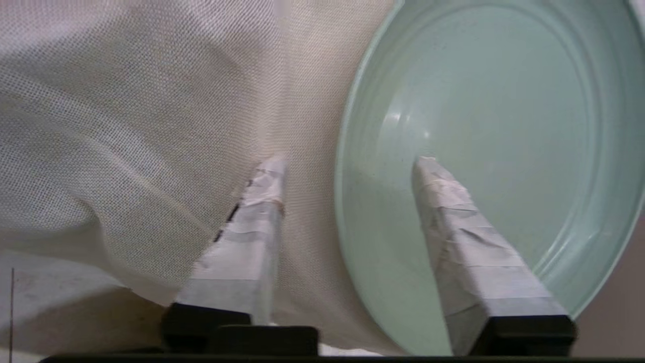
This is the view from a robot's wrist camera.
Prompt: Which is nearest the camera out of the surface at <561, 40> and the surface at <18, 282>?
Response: the surface at <561, 40>

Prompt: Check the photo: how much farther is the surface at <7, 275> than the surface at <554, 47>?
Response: 29.4 centimeters

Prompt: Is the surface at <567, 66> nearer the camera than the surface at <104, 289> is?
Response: yes

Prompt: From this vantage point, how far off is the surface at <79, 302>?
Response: 52.0 centimeters

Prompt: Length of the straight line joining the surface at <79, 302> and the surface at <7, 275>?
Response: 10.1 centimeters

